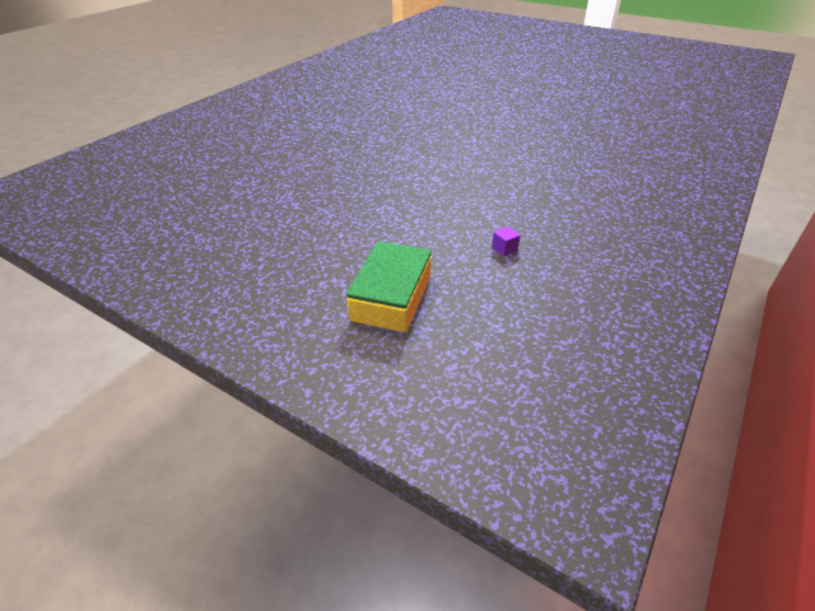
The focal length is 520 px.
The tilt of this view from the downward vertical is 49°.
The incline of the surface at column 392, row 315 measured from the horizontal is 89°.
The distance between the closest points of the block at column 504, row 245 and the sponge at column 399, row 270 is 9.8 centimeters.
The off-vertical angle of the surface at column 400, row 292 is 90°.
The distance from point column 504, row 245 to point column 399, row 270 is 14.9 centimeters.
